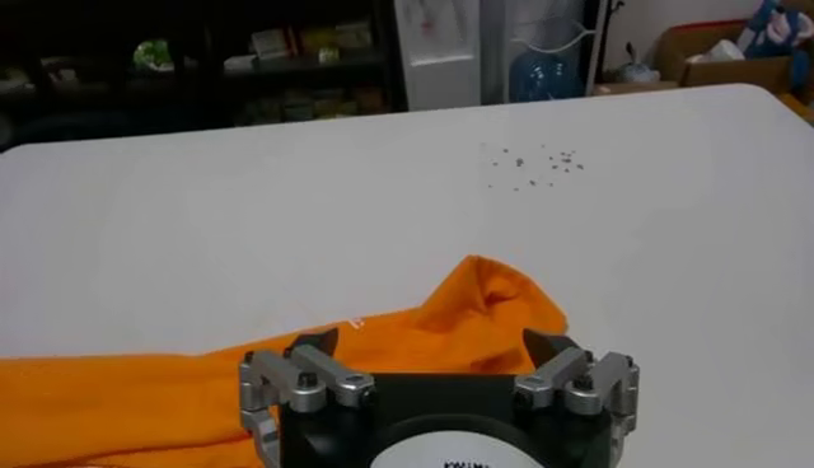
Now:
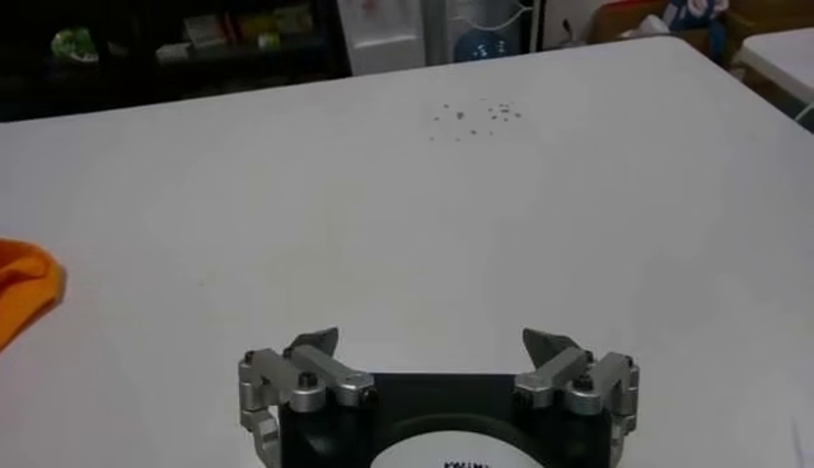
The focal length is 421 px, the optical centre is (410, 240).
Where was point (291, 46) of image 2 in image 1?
[349, 62]
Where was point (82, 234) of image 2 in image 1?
[151, 257]
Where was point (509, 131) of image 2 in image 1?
[567, 182]
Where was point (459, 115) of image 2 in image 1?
[519, 162]
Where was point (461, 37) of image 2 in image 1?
[517, 58]
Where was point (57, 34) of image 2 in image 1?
[139, 46]
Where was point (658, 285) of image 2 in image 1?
[721, 373]
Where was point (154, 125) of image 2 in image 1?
[220, 150]
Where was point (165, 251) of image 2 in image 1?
[225, 282]
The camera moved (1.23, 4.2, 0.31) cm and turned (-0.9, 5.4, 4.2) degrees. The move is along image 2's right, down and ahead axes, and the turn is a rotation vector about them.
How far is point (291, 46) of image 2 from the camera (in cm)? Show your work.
In image 1: (349, 62)
Lens distortion: small
Without the rotation = (349, 62) rotated by (0.9, -5.4, -4.2) degrees = (294, 57)
Parallax in y = 57 - 46 = 11 px
Pixels from centre = 57 - 240 = -183 px
Depth = (focal length * move down - pixels from centre * move ahead) / parallax = (421 * 4.2 - (-183) * 0.31) / 11 = (1768.2 - (-56.73)) / 11 = 1824.93 / 11 = 165.9 cm
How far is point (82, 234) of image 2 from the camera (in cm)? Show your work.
In image 1: (151, 257)
Lens distortion: small
Without the rotation = (151, 257) rotated by (0.9, -5.4, -4.2) degrees = (95, 273)
Parallax in y = 273 - 234 = 39 px
Pixels from centre = 273 - 240 = 33 px
Depth = (focal length * move down - pixels from centre * move ahead) / parallax = (421 * 4.2 - 33 * 0.31) / 39 = (1768.2 - 10.23) / 39 = 1757.97 / 39 = 45.1 cm
